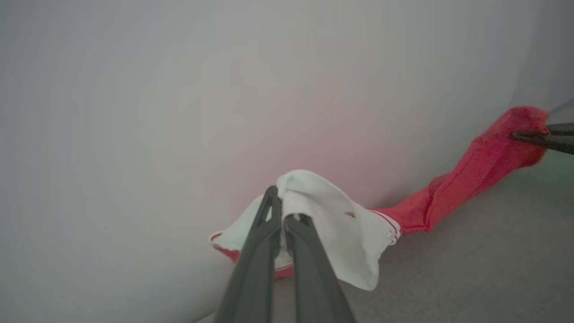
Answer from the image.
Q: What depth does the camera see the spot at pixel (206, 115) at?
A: Around 0.241 m.
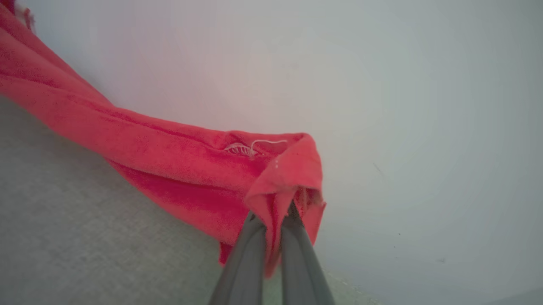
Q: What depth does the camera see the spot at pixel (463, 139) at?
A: Around 0.191 m.
